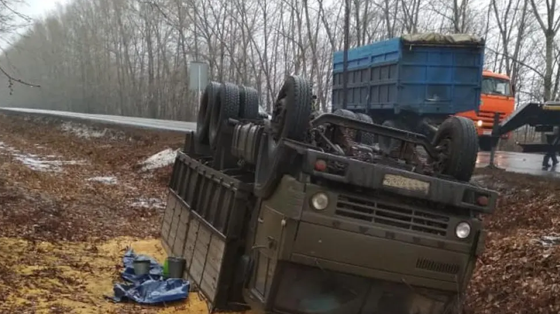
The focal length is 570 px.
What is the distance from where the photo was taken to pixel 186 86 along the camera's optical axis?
172 feet

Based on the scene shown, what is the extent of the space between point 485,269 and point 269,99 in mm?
31927

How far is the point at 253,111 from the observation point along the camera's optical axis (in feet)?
23.0

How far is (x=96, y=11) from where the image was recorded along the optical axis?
69.5 meters

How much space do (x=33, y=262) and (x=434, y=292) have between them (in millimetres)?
4988

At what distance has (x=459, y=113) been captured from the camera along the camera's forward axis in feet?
47.8

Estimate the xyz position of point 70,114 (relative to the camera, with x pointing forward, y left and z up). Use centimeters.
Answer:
(4617, 1665, 341)

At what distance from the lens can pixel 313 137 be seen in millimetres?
5135

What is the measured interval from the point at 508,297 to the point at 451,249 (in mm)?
1882

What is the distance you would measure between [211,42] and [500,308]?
38702 millimetres

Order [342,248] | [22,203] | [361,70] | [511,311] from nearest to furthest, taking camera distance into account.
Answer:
1. [342,248]
2. [511,311]
3. [22,203]
4. [361,70]

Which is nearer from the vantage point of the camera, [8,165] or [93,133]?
[8,165]

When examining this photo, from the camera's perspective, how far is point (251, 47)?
40.4 m

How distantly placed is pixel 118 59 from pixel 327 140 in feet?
217

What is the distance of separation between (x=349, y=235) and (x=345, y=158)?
1.90 ft

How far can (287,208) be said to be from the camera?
14.2 ft

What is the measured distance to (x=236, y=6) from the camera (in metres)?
36.8

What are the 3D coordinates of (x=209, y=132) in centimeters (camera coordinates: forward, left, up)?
(749, 92, 33)

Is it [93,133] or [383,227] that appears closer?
[383,227]

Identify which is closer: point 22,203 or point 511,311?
point 511,311

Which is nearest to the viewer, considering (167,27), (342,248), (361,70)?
(342,248)

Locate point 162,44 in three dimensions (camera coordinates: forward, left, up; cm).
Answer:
(5604, 1143, 1097)

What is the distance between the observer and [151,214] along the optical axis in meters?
11.8
